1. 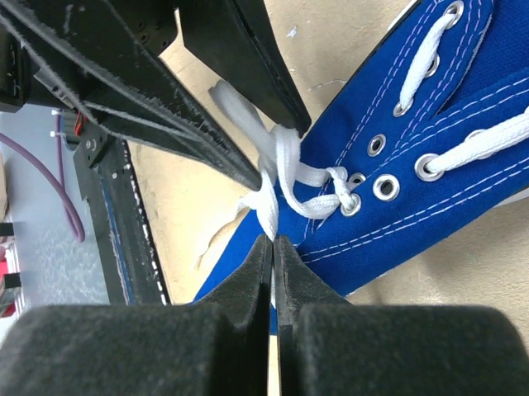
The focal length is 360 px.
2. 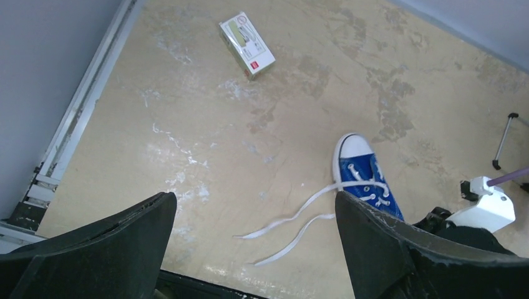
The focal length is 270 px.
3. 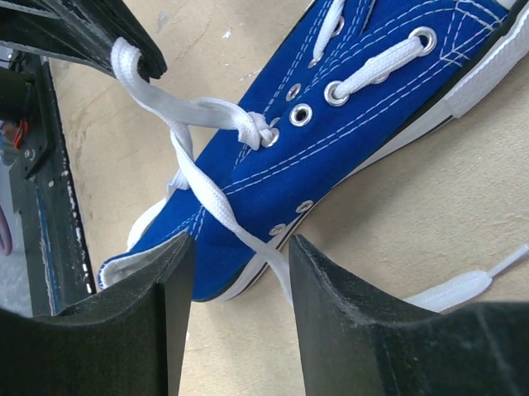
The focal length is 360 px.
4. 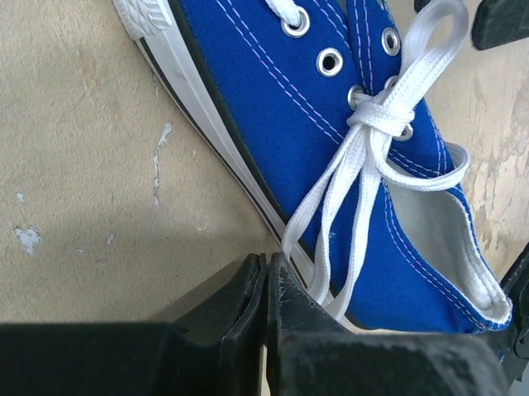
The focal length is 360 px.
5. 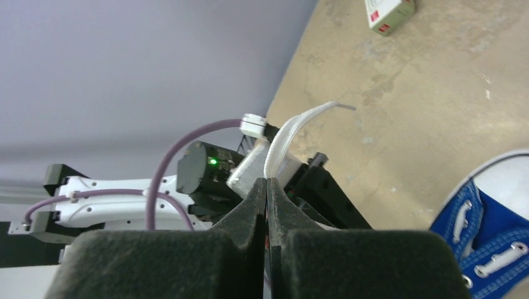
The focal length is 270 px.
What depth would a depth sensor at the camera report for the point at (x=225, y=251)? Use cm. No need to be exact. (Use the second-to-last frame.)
15
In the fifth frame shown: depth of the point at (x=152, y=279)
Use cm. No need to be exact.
3
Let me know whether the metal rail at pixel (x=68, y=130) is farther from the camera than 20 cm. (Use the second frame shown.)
Yes
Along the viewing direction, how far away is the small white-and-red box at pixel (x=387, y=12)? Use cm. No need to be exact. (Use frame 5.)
37
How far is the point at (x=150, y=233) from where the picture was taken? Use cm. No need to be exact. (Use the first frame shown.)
35
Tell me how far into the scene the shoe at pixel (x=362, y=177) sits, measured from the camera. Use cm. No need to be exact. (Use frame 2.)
51
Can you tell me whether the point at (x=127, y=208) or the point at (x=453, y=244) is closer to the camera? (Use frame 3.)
point at (x=453, y=244)
